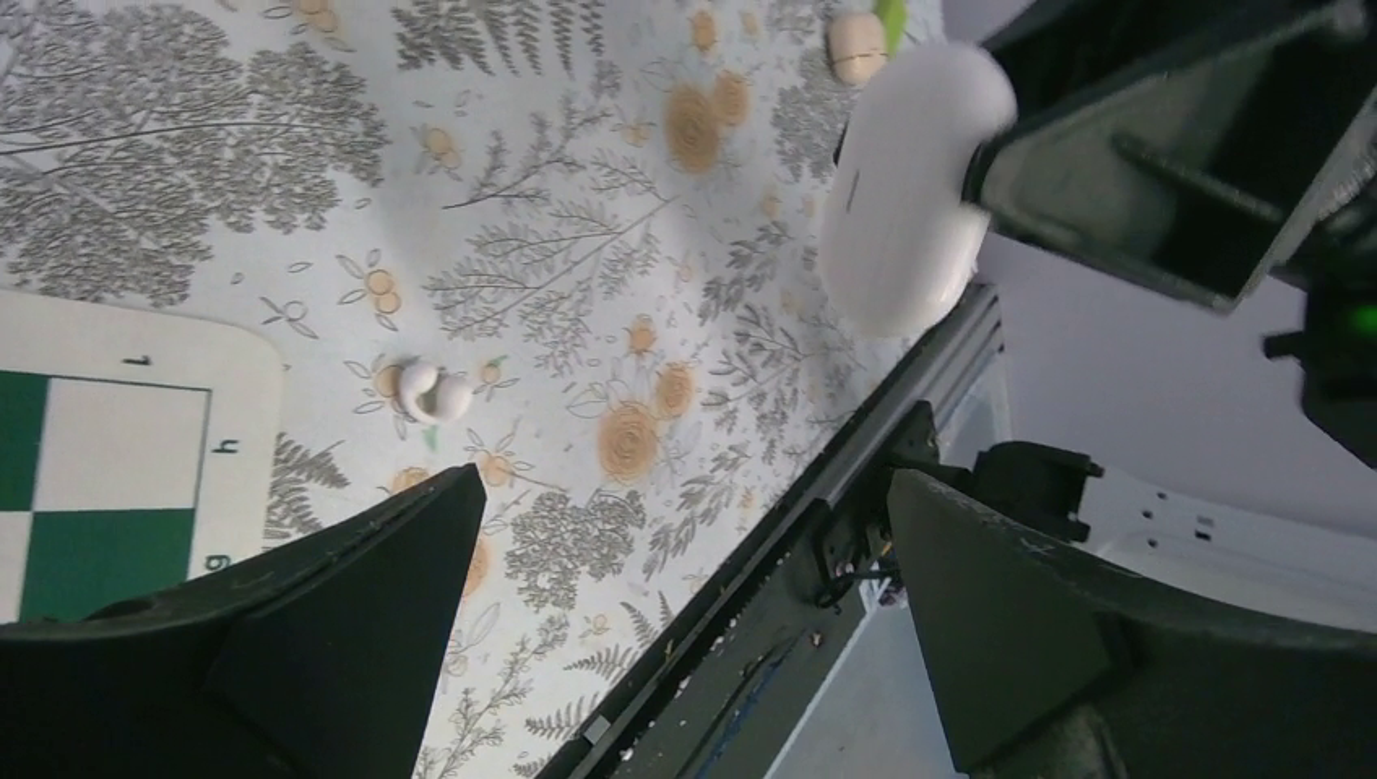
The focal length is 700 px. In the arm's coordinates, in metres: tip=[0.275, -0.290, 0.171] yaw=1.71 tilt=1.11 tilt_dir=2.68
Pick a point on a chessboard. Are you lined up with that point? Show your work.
Chessboard: pixel (114, 438)
Spot straight below the gripper: (355, 435)
Gap right in the picture ~ -0.069 m
Gap up in the picture ~ 0.004 m
Picture right, in the arm's axes = (cos(yaw), sin(yaw)) = (cos(1.71), sin(1.71)) = (-0.139, 0.990)
Picture up, in the arm's axes = (-sin(yaw), cos(yaw)) = (-0.990, -0.139)
Move = gap right * picture right + gap up * picture up = -0.069 * (-0.139, 0.990) + 0.004 * (-0.990, -0.139) = (0.006, -0.069) m
New position = tip + move = (0.275, -0.290) + (0.006, -0.069) = (0.281, -0.359) m
Distance to move = sqrt(0.006**2 + (-0.069)**2) = 0.069 m
Lined up (within 0.02 m)? 0.069 >= 0.02, so no
